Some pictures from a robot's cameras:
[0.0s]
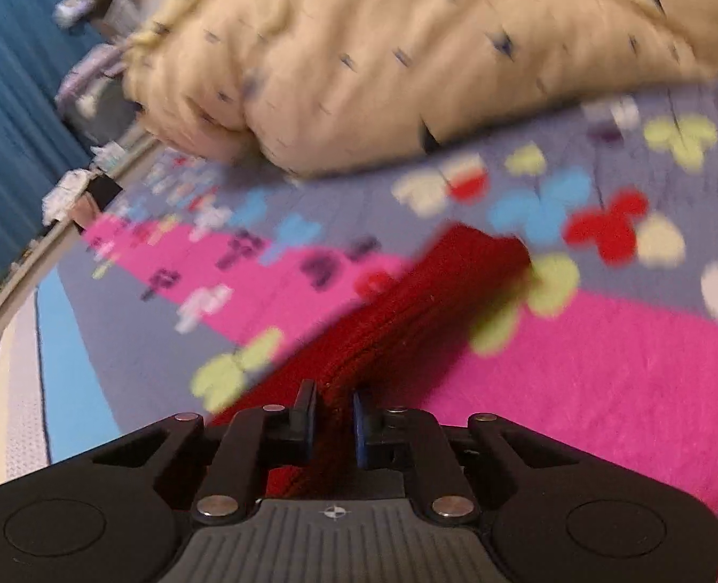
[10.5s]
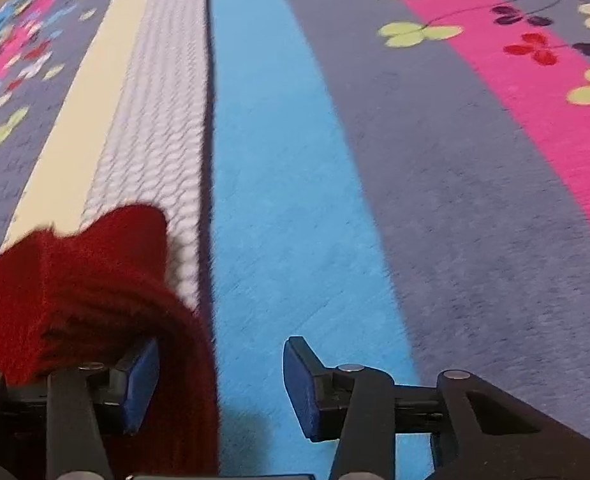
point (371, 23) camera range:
46.0 cm
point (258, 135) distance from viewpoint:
37.4 cm
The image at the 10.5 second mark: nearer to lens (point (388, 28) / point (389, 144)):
Point (389, 144)
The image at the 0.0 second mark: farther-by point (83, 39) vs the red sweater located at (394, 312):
146.5 cm
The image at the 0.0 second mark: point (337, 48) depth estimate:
31.2 cm
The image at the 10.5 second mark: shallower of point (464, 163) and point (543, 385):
Point (543, 385)
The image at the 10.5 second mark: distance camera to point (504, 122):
31.6 cm
